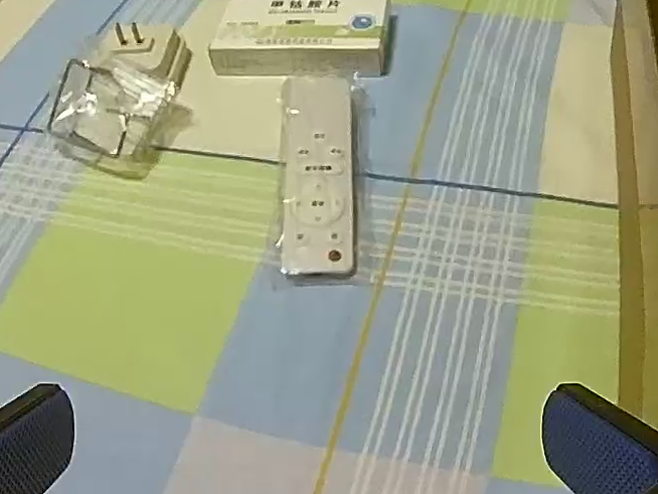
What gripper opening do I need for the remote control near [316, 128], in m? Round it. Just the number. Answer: 0.04
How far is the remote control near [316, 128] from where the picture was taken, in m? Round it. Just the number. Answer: 0.46
